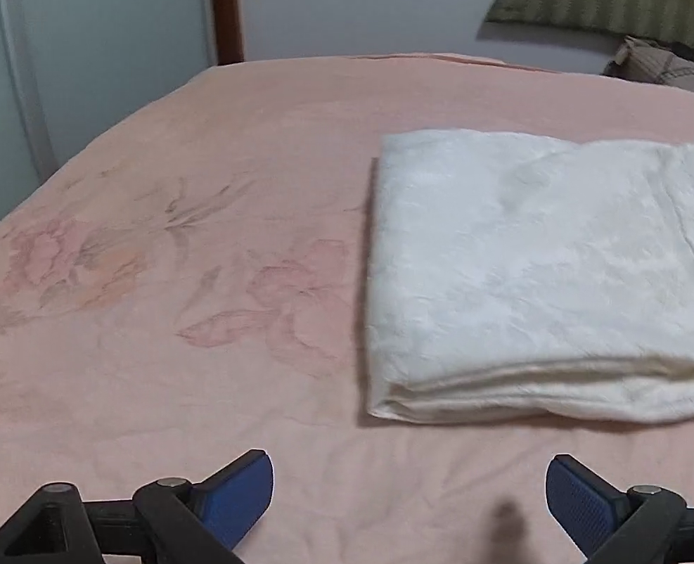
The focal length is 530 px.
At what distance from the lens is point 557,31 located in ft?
3.845

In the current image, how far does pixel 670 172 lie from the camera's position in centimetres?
31.0

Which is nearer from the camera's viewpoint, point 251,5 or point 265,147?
point 265,147

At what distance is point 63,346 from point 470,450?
196 mm

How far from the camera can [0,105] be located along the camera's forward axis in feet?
2.008

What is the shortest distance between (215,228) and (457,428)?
0.632 ft

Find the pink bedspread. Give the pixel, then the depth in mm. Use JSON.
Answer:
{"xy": [107, 287], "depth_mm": 269}

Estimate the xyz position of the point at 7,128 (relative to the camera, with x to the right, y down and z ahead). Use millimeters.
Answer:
(-505, -237, 633)

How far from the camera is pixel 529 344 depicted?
18.5 cm

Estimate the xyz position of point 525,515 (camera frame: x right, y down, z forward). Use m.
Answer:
(0.060, 0.080, 0.159)

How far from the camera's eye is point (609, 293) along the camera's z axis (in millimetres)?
210

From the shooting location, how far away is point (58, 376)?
0.217m

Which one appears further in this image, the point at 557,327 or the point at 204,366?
the point at 204,366

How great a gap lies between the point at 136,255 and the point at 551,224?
23.3 centimetres

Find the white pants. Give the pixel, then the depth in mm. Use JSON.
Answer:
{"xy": [593, 280], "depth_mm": 216}

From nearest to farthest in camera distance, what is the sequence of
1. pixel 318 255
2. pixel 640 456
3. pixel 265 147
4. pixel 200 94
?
pixel 640 456 → pixel 318 255 → pixel 265 147 → pixel 200 94

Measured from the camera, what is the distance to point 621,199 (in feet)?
0.932

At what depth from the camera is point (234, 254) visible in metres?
0.289

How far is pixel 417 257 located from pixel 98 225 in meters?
0.213

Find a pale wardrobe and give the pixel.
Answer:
(2, 5)
